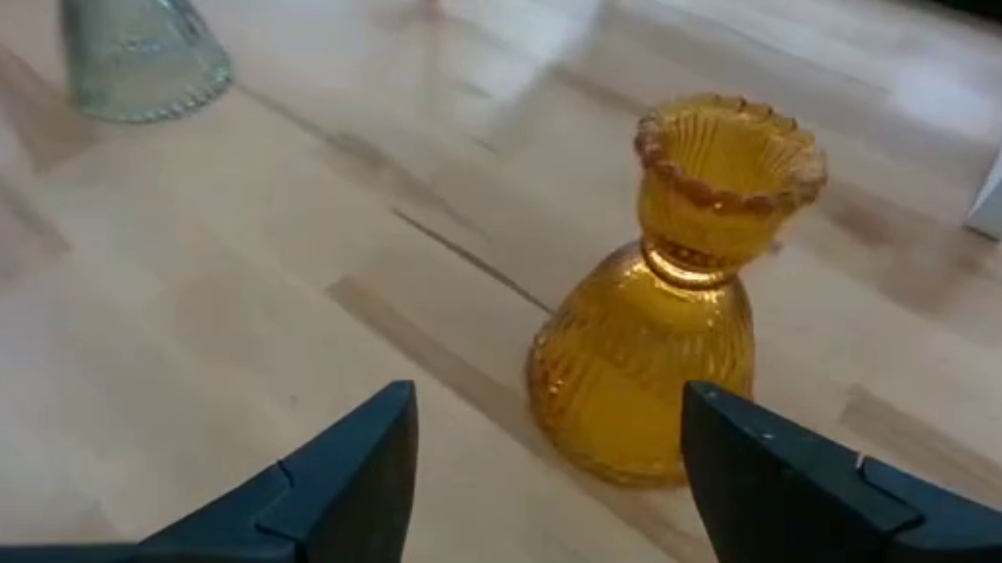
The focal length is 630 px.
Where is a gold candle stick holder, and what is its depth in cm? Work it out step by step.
Position in the image: (646, 330)
Edge pixels: (592, 471), (769, 107)
Size in pixels = √((769 - 592)² + (471 - 107)²) = 405 px
Physical size ≈ 10.4 cm
Depth = focal length × physical size / size in pixels = 630 × 10.4 / 405 = 16.2 cm
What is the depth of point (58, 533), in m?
0.160
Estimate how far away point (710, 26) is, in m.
0.352
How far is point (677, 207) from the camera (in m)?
0.124
